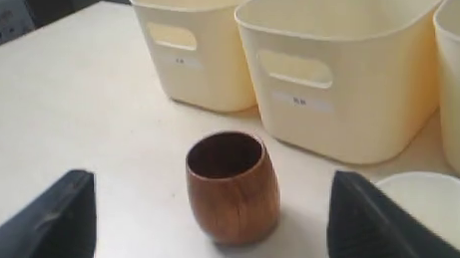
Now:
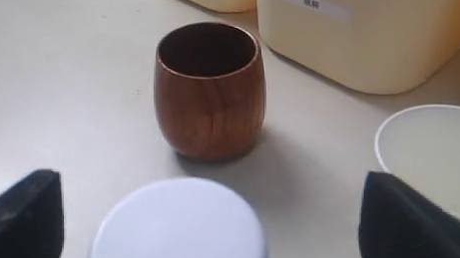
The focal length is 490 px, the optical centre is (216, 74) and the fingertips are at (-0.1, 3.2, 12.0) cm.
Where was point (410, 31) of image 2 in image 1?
[381, 113]
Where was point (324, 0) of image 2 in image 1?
[309, 98]
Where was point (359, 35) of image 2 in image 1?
[342, 121]
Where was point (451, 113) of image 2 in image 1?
[421, 177]
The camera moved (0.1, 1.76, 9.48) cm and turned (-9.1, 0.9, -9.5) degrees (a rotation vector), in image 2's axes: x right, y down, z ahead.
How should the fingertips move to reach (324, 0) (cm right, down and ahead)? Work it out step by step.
In image 1: (309, 98)
Lens distortion: small
Corrected for the turn = (309, 98) rotated by (9.1, -0.9, 9.5) degrees = (303, 35)
Shift in y = 35 - 0 = 35 px
Pixels from centre = 35 - 74 = -39 px
Depth = (focal length × move down - pixels from centre × move ahead) / shift = (490 × 1.76 - (-39) × 9.48) / 35 = (862.4 - (-369.72)) / 35 = 1232.12 / 35 = 35.2 cm
Right of the camera = (x - centre x) × depth / focal length = (324 - 216) × 35.2 / 490 = 7.8 cm
Down from the camera = (y - centre y) × depth / focal length = (0 - 74) × 35.2 / 490 = -5.3 cm
Offset = (right, down, depth) - fingertips = (7.8, -5.3, 35.2) - (-0.1, 3.2, 12.0) = (7.9, -8.5, 23.2) cm
Between the fingers? no
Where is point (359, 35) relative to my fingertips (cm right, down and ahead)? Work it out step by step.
In image 1: (342, 121)
Lens distortion: small
Corrected for the turn = (342, 121) rotated by (9.1, -0.9, 9.5) degrees = (330, 63)
Shift in x = 330 - 359 = -29 px
Pixels from centre = 330 - 216 = 114 px
Depth = (focal length × move right - pixels from centre × move ahead) / shift = (490 × 0.1 - 114 × 9.48) / (-29) = (49 - 1080.72) / (-29) = -1031.72 / (-29) = 35.6 cm
Right of the camera = (x - centre x) × depth / focal length = (359 - 216) × 35.6 / 490 = 10.4 cm
Down from the camera = (y - centre y) × depth / focal length = (35 - 74) × 35.6 / 490 = -2.8 cm
Offset = (right, down, depth) - fingertips = (10.4, -2.8, 35.6) - (-0.1, 3.2, 12.0) = (10.5, -6.0, 23.6) cm
Between the fingers? no
